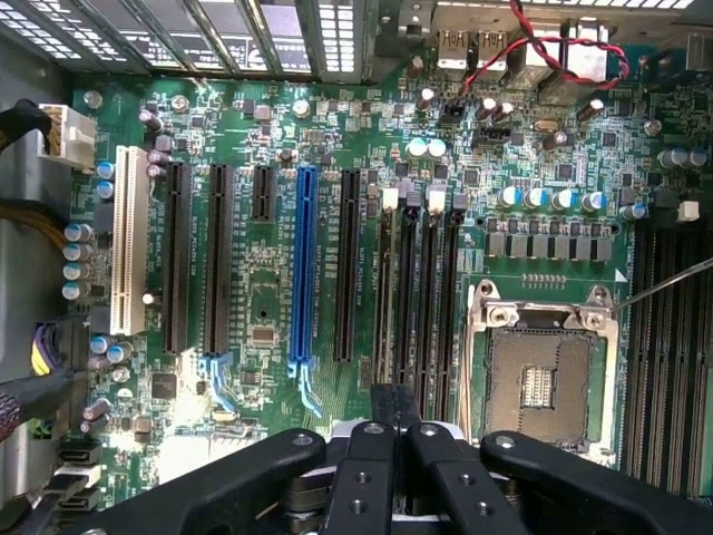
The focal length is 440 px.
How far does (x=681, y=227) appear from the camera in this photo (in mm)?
202

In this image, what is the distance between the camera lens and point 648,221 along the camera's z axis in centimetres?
20.9

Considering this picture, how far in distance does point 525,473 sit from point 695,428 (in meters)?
0.180

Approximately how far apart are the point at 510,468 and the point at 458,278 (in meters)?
0.123

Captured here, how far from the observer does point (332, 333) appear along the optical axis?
0.211 metres

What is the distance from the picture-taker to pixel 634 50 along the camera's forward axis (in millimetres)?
201

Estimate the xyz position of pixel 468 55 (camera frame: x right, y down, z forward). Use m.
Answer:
(0.051, -0.099, 0.198)

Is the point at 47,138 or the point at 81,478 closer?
the point at 47,138

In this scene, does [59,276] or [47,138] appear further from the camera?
[59,276]

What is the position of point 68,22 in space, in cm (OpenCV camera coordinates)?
(-10.9, -9.5, 16.5)

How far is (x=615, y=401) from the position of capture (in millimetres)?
214

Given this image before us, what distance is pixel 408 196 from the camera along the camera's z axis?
19.1cm

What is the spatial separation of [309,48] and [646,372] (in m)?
0.218

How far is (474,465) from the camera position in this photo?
91 millimetres

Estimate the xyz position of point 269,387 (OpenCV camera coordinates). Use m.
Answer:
(-0.042, 0.055, 0.211)

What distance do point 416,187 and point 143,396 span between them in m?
0.165

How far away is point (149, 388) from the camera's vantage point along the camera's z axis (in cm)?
21.1

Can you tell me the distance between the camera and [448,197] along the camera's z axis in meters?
0.210

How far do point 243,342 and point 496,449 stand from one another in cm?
14.1

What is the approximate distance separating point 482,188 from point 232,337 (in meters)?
0.140
